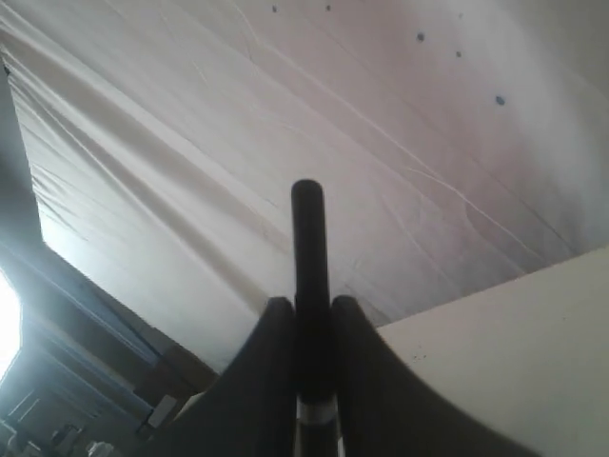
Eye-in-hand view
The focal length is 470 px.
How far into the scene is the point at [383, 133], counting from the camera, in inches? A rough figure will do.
24 inches
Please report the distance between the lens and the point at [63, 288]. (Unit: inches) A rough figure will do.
120 inches
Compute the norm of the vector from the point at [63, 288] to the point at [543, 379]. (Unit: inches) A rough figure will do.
127 inches
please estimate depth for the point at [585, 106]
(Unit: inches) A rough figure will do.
17 inches
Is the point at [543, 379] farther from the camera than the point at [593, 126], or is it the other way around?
the point at [593, 126]
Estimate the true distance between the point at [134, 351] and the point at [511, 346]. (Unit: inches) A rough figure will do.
120 inches
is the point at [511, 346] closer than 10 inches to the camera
no
